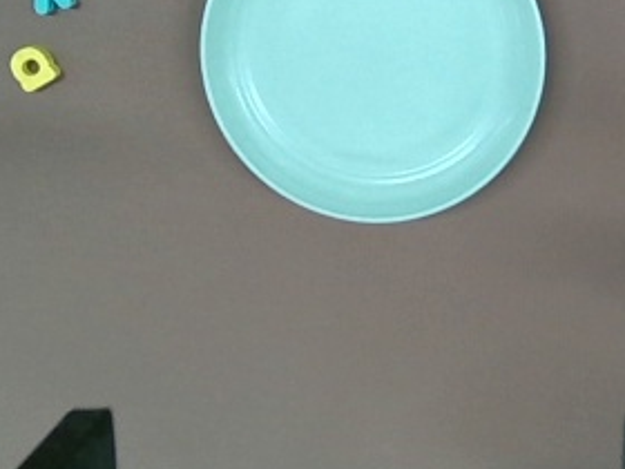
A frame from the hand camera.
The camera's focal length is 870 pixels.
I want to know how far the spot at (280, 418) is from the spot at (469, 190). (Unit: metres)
0.224 m
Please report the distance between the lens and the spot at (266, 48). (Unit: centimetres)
51.8 cm
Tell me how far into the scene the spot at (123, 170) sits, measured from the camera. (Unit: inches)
22.7 in
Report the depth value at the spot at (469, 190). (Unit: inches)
20.1 in
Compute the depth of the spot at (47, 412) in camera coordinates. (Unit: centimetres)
66.3 cm
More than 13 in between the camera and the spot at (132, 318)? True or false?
true
